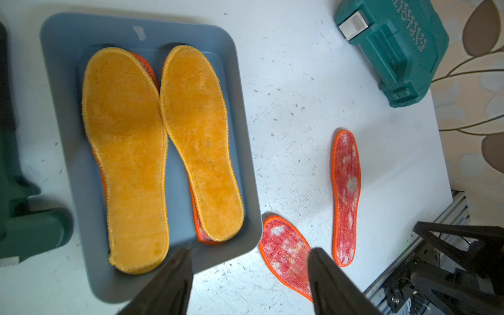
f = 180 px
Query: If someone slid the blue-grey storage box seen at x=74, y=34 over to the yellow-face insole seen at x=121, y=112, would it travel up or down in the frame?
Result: down
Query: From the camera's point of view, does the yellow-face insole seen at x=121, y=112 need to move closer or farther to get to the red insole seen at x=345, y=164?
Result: farther
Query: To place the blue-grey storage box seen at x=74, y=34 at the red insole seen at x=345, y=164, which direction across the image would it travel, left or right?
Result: right
